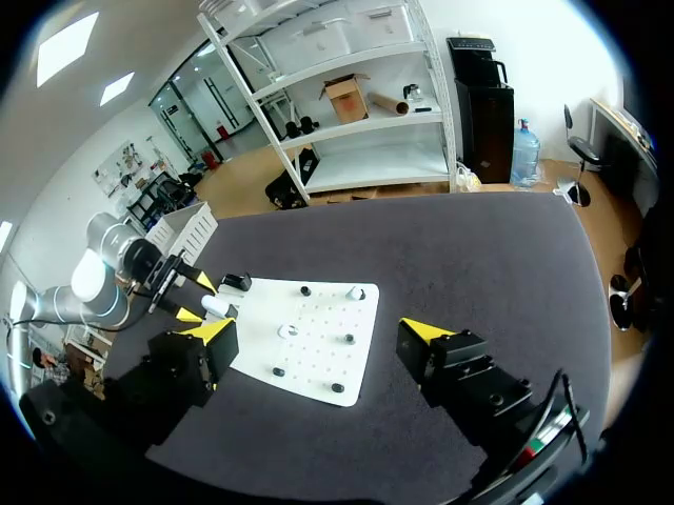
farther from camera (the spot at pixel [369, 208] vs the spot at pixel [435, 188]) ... The spot at pixel [435, 188].
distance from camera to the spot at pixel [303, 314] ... 29.6 centimetres.
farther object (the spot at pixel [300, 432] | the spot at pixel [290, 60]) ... The spot at pixel [290, 60].
